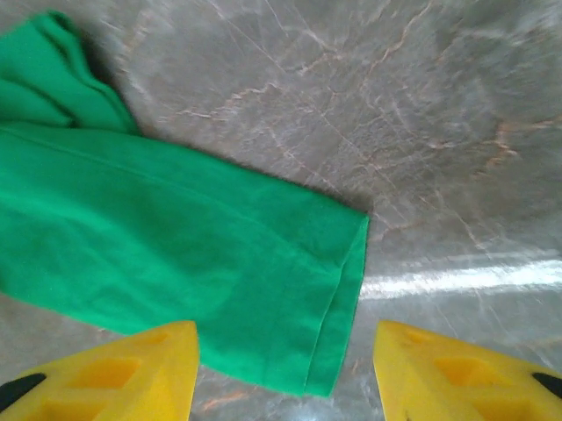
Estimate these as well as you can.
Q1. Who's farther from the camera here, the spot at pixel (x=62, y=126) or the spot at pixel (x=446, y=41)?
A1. the spot at pixel (x=62, y=126)

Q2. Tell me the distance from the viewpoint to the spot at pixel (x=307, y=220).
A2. 13.2 cm

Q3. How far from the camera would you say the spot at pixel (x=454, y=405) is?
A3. 5.5 cm

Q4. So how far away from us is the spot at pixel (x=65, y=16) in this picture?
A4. 14.6 cm

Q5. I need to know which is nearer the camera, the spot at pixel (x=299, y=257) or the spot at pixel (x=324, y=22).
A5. the spot at pixel (x=324, y=22)

